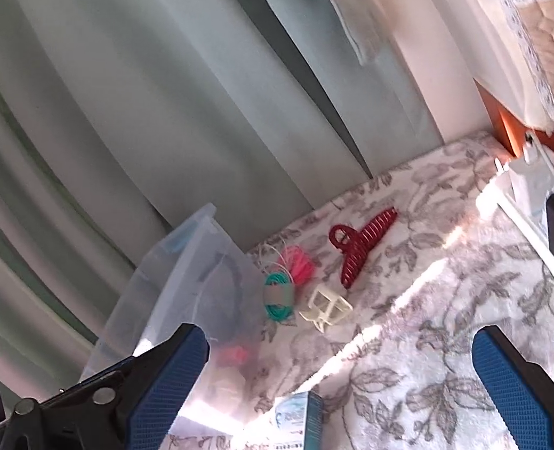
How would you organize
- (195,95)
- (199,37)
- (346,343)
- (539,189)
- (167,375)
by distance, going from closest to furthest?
(167,375) < (539,189) < (346,343) < (199,37) < (195,95)

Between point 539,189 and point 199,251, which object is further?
point 199,251

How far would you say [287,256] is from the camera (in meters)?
0.49

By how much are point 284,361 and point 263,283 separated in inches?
6.10

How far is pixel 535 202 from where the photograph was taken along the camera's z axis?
22.7 cm

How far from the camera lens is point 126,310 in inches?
18.95

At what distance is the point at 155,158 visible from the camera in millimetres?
529

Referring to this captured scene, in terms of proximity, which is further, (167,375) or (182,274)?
(182,274)

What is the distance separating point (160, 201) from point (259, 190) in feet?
0.64

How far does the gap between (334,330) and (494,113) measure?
13.79 inches

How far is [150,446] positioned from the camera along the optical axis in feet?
0.22

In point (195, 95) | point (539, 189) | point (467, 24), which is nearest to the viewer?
point (539, 189)

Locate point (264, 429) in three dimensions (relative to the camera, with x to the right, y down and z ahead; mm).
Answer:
(-24, 227, 317)

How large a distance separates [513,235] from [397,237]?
0.503 ft

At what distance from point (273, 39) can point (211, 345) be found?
394mm

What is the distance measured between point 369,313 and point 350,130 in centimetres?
27.2

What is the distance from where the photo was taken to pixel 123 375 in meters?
0.09

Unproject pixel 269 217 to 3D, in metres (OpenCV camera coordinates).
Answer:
(-0.015, -0.014, 0.603)

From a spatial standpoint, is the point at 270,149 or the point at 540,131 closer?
the point at 540,131

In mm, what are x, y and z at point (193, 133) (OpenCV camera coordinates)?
(-138, -144, 501)

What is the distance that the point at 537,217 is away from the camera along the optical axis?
0.752 feet

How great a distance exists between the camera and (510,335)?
0.675 ft

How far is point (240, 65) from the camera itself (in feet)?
1.34
